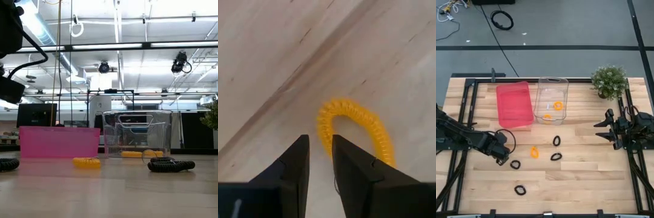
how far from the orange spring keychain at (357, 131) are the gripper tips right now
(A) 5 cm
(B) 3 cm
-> (B) 3 cm
